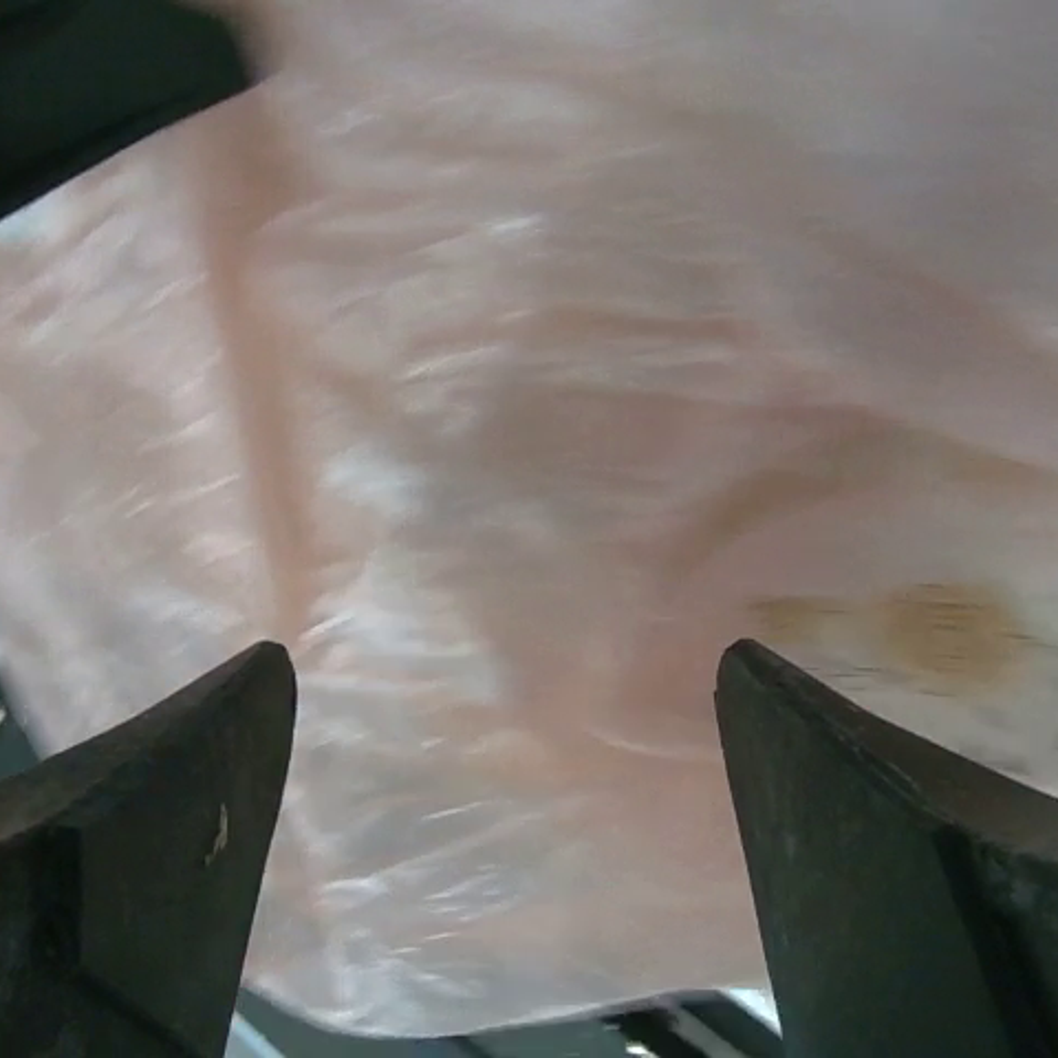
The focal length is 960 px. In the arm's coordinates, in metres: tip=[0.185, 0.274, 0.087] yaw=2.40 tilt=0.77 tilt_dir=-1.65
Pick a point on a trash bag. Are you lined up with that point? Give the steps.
Trash bag: pixel (646, 329)
Spot straight below the gripper: (691, 531)
Gap right in the picture ≈ -0.012 m
Gap up in the picture ≈ 0.044 m
Picture right, in the arm's axes = (cos(yaw), sin(yaw)) = (cos(2.40), sin(2.40)) = (-0.737, 0.675)
Picture up, in the arm's axes = (-sin(yaw), cos(yaw)) = (-0.675, -0.737)
Move = gap right · picture right + gap up · picture up = -0.012 · (-0.737, 0.675) + 0.044 · (-0.675, -0.737) = (-0.021, -0.041) m
New position = tip + move = (0.185, 0.274) + (-0.021, -0.041) = (0.164, 0.233) m
Length of the move = √((-0.021)² + (-0.041)²) = 0.046 m
Lined up (within 0.02 m)? 0.046 ≥ 0.02, so no
